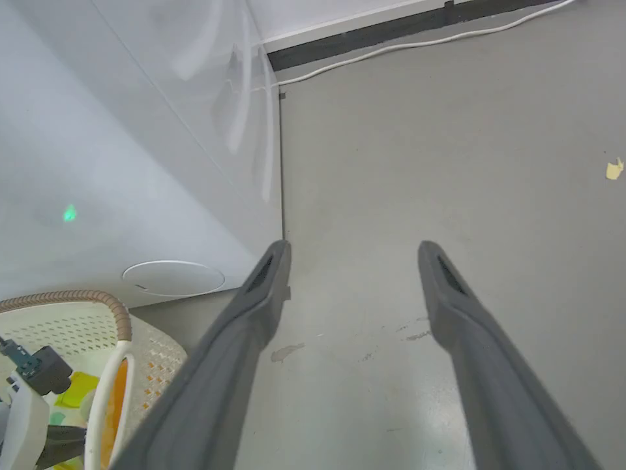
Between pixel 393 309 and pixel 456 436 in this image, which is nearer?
pixel 456 436

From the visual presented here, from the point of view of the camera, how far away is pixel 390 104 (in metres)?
0.591

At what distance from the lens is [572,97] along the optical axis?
0.484 meters

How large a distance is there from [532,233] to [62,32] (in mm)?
501

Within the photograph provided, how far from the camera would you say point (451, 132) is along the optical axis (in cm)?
52.0

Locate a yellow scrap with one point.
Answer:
[613,170]

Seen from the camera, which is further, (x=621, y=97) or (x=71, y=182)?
(x=621, y=97)

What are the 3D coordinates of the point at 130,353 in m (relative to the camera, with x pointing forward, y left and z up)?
(0.311, 0.169, -0.110)

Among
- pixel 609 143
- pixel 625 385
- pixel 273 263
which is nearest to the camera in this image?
pixel 273 263

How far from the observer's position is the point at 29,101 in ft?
0.631

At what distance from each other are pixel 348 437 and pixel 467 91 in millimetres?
585

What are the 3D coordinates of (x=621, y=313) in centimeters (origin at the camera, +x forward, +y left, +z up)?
(32.9, -36.1, -9.3)

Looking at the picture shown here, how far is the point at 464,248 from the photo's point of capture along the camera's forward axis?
1.384ft

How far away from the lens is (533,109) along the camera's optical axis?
49.6 cm

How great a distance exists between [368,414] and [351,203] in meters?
0.299

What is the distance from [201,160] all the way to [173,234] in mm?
79

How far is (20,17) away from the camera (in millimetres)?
155

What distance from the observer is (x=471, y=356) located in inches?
2.67
